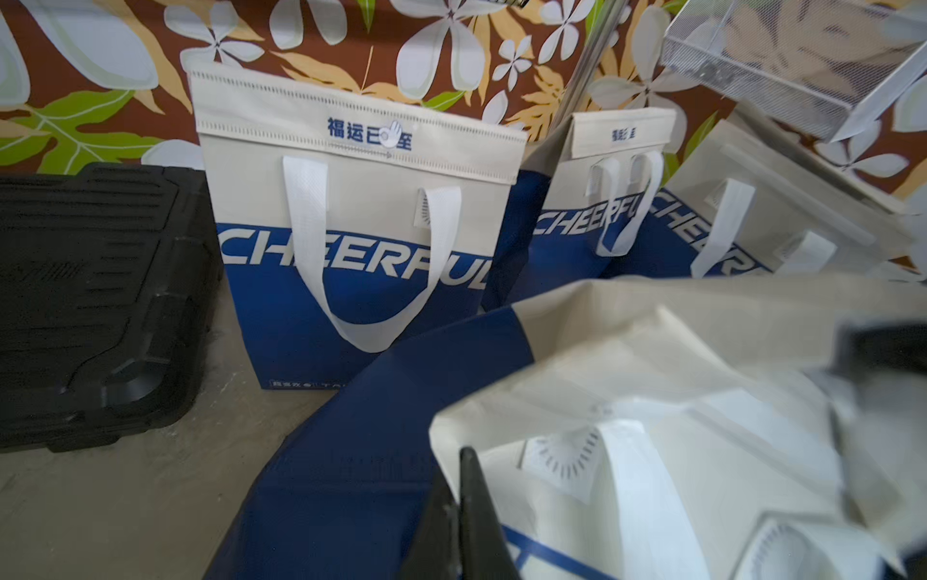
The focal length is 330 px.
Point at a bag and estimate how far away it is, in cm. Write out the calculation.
Position in the image: (387, 180)
Opposite edges: (215, 220), (485, 277)
Apparent size = √((485 - 215)² + (277 - 220)²) = 276 px
True size ≈ 19.0 cm
Distance from the camera = focal length · true size / apparent size = 330 · 19.0 / 276 = 22.7 cm
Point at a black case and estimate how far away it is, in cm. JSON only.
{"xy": [111, 262], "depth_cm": 29.4}
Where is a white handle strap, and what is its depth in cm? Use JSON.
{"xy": [735, 194], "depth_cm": 35.2}
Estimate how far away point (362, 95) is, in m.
0.191
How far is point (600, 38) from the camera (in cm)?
71.0
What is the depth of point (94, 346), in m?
0.252
